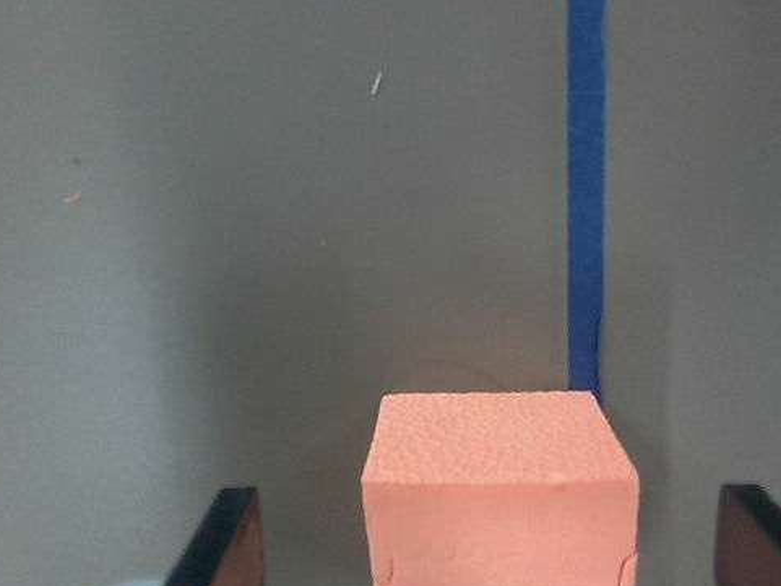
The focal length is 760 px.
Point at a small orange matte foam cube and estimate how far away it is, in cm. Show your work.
Location: (500, 494)
Opposite edges: (371, 551), (634, 551)
Apparent size = 634 − 371 = 263 px
Physical size ≈ 5.7 cm
Distance = focal length × physical size ÷ apparent size = 760 × 5.7 ÷ 263 = 16.5 cm
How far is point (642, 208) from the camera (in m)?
0.21
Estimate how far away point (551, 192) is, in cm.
20.6
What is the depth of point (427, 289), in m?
0.21
